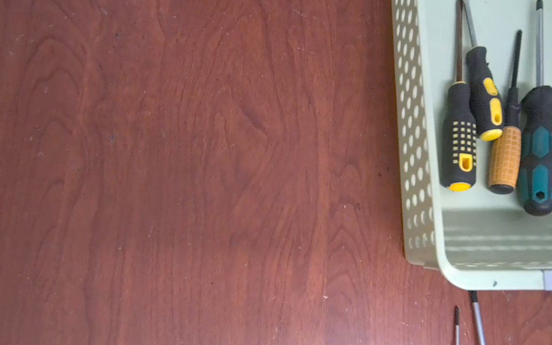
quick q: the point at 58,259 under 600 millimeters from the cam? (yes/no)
Yes
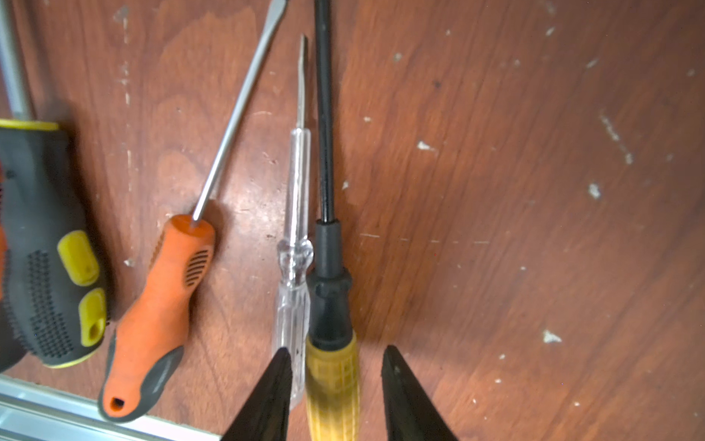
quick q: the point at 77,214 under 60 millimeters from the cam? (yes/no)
No
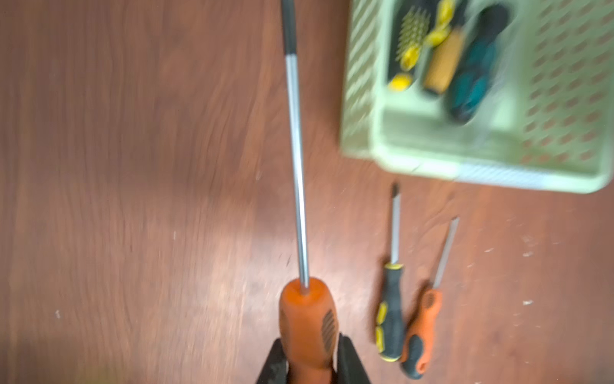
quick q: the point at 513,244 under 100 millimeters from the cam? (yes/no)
No
